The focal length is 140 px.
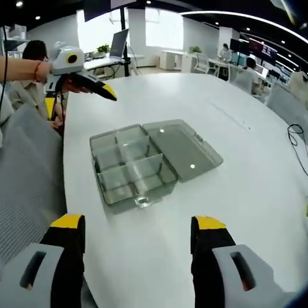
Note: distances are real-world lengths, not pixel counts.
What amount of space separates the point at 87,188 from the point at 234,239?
0.284m

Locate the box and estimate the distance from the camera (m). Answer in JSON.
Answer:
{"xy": [132, 167], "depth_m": 0.216}

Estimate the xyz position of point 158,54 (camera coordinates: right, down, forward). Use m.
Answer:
(0.263, -3.606, 4.009)

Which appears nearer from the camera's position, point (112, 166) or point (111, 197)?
point (111, 197)

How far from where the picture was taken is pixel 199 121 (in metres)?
0.411

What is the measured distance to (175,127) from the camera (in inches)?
13.04

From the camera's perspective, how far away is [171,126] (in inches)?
13.01

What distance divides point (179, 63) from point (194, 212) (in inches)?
196.75

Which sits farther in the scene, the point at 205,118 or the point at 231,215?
the point at 205,118

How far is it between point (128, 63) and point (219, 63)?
3.135 meters

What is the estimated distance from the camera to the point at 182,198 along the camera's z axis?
22.8cm

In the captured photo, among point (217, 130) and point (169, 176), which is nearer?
point (169, 176)

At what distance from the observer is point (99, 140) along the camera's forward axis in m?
0.267

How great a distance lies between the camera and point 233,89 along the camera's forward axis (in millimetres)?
785

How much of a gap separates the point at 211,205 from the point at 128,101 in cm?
44.8

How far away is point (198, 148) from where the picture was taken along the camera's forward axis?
0.286 m

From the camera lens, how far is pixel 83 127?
14.22 inches

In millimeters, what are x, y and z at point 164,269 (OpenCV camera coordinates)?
(21, 163, 141)
